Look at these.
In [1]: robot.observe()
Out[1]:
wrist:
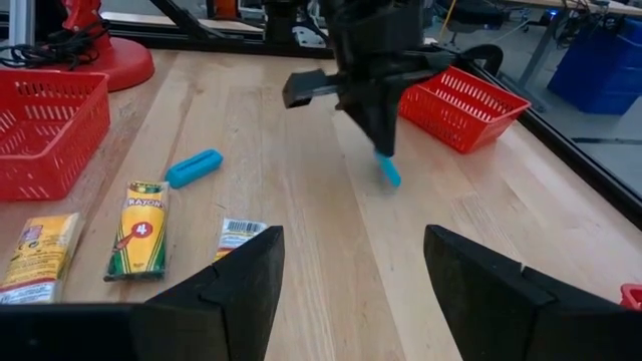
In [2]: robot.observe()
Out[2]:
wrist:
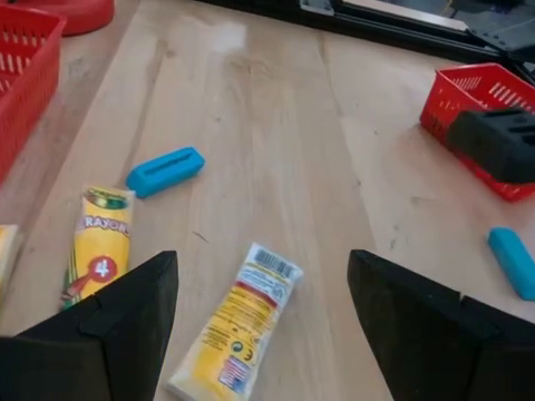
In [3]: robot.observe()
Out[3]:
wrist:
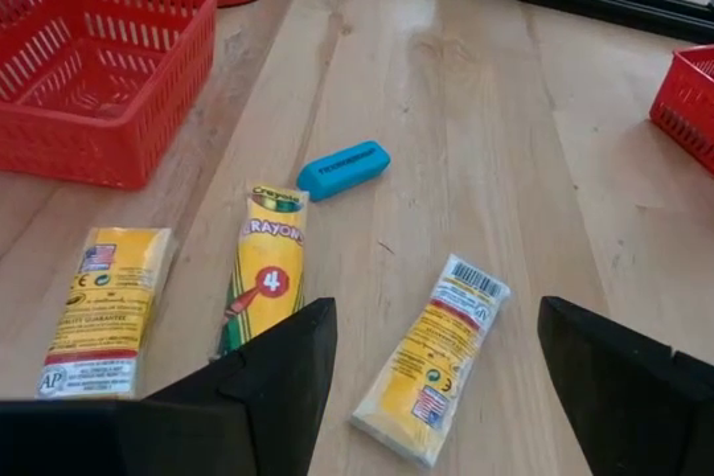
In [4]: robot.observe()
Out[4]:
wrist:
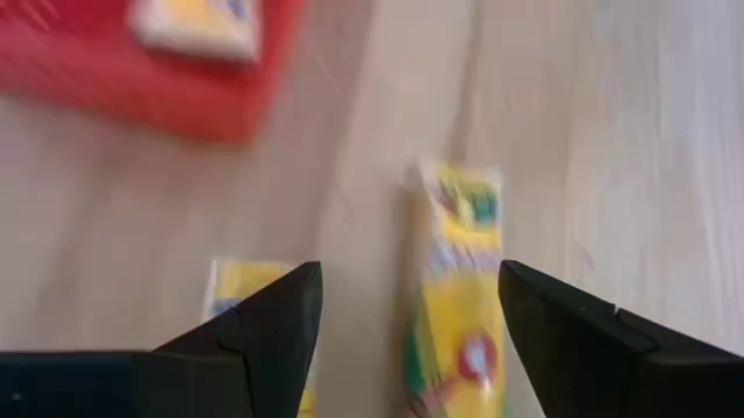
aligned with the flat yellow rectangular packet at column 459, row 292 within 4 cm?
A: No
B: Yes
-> B
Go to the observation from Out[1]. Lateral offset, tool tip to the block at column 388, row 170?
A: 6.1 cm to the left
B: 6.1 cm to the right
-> B
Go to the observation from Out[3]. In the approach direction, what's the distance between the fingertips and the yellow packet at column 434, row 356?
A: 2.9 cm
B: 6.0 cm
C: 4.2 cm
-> B
